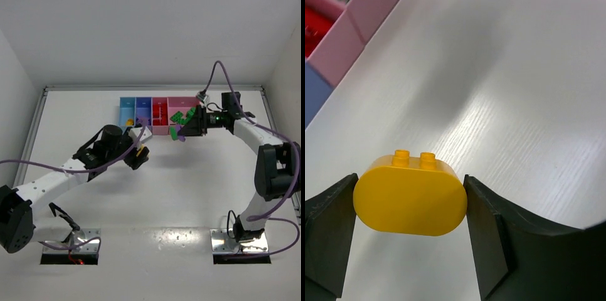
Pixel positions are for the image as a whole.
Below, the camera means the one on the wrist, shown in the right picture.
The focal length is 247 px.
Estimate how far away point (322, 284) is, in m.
0.09
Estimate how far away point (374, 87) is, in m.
0.33
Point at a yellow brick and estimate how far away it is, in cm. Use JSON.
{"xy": [410, 195], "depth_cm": 13.4}
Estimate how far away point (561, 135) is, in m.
0.30
